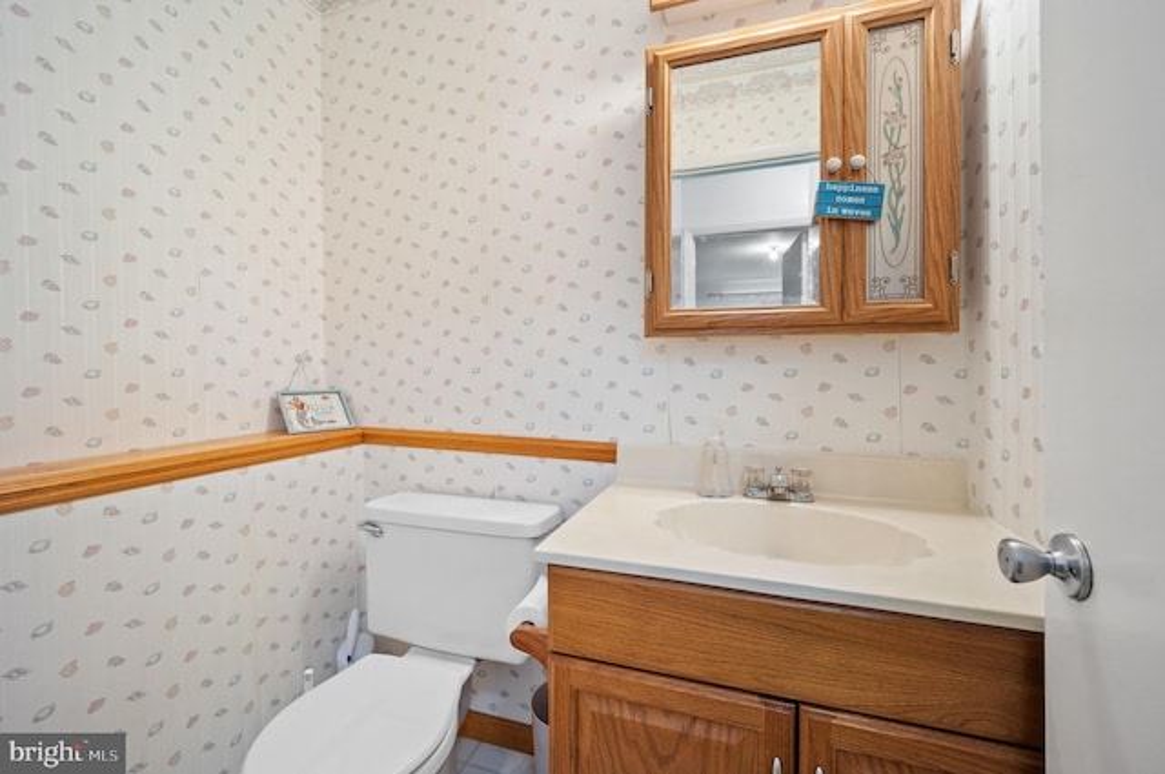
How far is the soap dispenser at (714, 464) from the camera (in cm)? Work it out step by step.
Endpoints: (717, 431), (716, 497)
True size ≈ 16.1 cm
Size in the image = √((717 − 716)² + (497 − 431)²) = 66 px
Focal length ≈ 490 px
Distance = focal length × true size / size in the image = 490 × 16.1 / 66 = 119.5 cm
